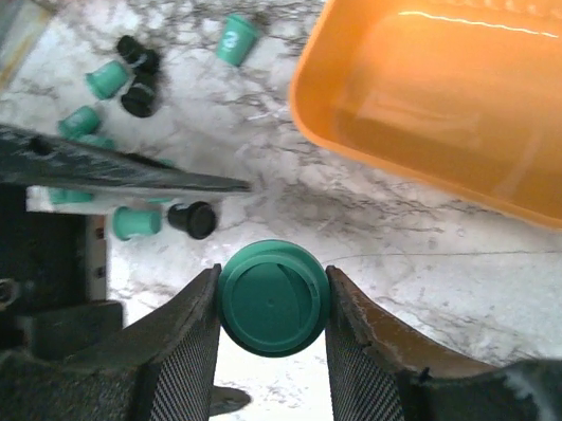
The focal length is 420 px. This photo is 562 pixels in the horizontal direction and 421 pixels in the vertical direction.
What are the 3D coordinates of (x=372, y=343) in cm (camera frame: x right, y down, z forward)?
(1.8, 2.6, 8.1)

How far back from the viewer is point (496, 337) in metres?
0.28

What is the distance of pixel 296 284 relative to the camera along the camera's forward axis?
0.12 metres

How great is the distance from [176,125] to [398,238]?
265 mm

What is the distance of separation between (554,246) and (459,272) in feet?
0.21

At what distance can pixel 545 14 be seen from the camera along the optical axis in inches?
11.85

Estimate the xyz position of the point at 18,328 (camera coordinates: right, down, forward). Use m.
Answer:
(-0.113, 0.051, 0.175)

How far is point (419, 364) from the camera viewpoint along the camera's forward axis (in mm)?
67

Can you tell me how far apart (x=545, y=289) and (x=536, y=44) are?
0.18 meters

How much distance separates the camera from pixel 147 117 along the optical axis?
470mm

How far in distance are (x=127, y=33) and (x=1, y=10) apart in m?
0.20

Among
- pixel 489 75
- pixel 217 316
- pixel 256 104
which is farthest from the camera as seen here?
pixel 256 104

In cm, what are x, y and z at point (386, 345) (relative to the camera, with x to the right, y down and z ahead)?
(2.0, 2.6, 7.9)

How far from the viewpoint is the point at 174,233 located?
42.1 centimetres

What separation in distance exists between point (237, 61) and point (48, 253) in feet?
0.96

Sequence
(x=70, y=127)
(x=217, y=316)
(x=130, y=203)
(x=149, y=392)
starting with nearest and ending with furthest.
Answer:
1. (x=149, y=392)
2. (x=217, y=316)
3. (x=130, y=203)
4. (x=70, y=127)

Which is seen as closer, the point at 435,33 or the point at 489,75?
the point at 489,75

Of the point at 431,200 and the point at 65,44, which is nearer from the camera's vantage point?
the point at 431,200

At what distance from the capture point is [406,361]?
6.9 cm

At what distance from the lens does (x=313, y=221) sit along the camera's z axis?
36.0 centimetres

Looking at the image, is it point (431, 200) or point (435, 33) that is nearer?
point (431, 200)

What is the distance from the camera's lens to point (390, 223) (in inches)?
13.10

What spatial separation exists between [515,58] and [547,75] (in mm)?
26
